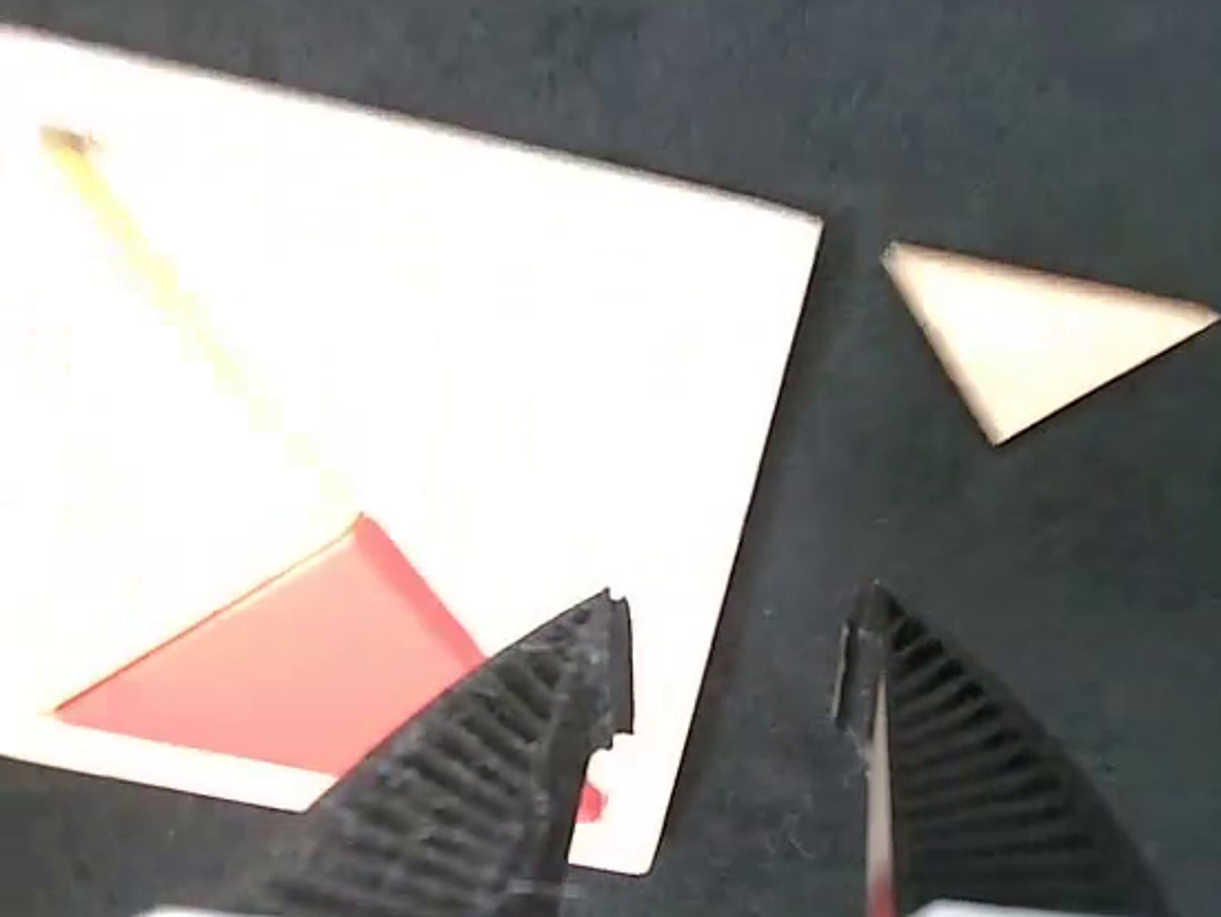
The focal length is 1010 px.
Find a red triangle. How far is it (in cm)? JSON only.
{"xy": [287, 673], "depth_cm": 17.3}
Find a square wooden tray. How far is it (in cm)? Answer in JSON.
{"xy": [445, 307], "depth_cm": 15.3}
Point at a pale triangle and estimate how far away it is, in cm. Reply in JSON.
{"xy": [1042, 325], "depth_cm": 14.7}
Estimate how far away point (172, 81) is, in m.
0.141
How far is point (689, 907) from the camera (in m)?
0.195
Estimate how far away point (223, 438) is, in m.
0.159
